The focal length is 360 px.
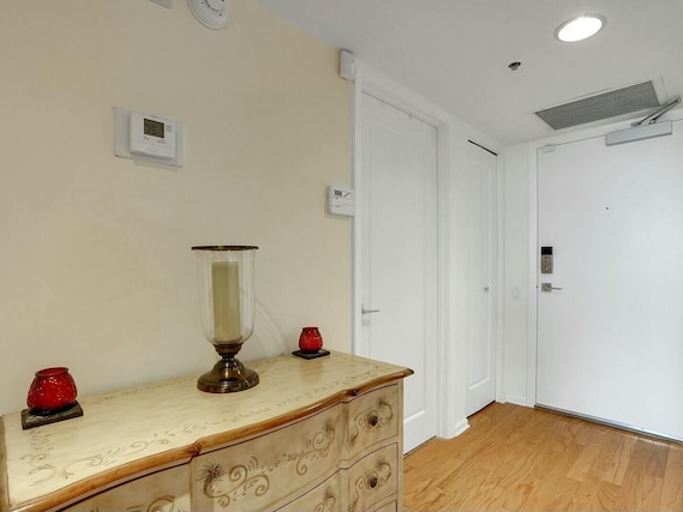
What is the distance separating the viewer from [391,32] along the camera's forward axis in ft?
5.24

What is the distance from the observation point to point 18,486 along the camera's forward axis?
2.01 ft

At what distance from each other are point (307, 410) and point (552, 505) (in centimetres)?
169

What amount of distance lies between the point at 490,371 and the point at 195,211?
2.84 meters

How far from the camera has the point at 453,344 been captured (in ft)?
8.16

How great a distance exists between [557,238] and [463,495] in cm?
205

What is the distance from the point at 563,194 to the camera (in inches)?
113

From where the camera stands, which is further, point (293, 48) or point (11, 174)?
point (293, 48)

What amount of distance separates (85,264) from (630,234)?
10.5ft

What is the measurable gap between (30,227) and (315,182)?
3.23ft

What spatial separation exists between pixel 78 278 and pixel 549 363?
10.5 ft

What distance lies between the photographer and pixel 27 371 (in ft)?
3.13

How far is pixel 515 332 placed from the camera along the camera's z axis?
123 inches

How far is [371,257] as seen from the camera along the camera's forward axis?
2.03m

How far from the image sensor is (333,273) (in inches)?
67.1

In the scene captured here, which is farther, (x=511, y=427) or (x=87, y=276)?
(x=511, y=427)

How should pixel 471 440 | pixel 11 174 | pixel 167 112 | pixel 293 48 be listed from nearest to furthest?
1. pixel 11 174
2. pixel 167 112
3. pixel 293 48
4. pixel 471 440

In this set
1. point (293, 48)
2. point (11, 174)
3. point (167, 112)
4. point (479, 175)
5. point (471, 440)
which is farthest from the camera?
point (479, 175)

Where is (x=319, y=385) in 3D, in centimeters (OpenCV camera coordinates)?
(-6, 39, 111)

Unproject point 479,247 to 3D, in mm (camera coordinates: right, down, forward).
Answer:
(1137, -70, 2940)

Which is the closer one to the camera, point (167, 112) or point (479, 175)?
point (167, 112)

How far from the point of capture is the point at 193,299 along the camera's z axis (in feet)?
4.09

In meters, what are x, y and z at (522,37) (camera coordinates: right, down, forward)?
(0.82, -0.98, 1.60)
